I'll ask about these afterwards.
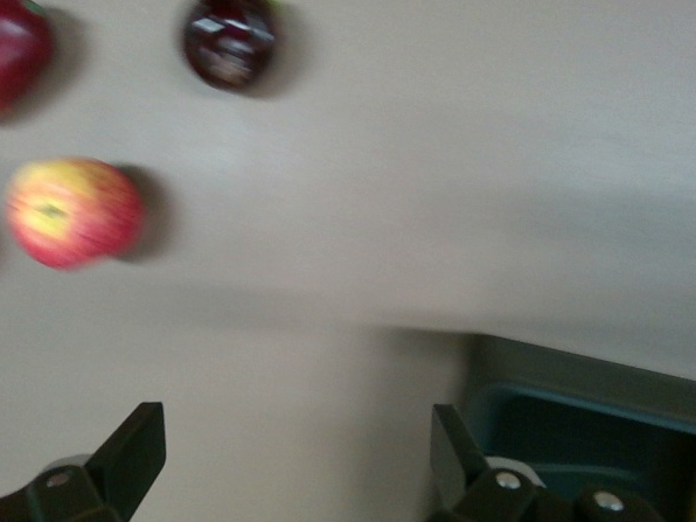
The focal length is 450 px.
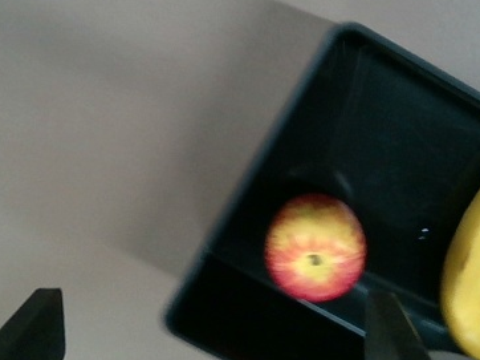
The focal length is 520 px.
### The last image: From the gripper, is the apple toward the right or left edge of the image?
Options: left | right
right

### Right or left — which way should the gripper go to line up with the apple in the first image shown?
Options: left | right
left

